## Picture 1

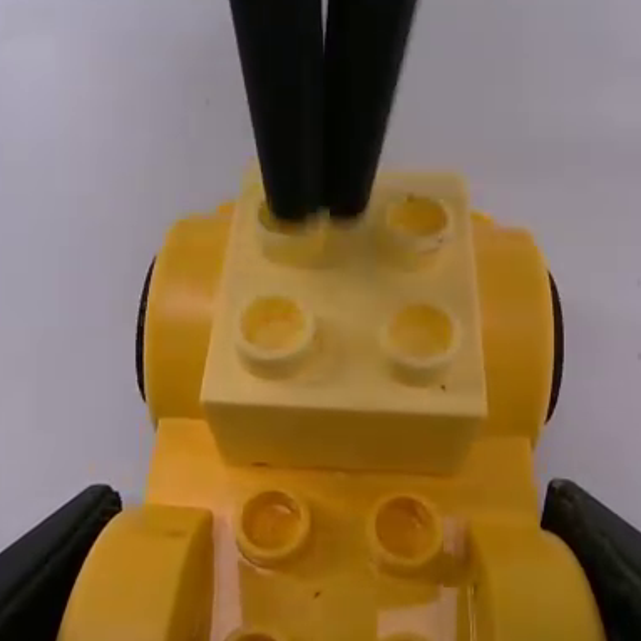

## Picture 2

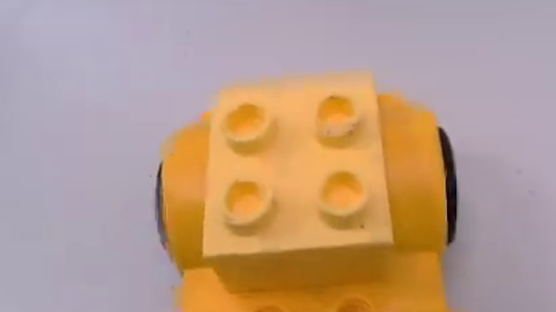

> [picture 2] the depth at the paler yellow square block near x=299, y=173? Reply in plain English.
The range from the camera to the paler yellow square block near x=299, y=173 is 9.4 cm.
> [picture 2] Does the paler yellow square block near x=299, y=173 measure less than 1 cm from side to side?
No
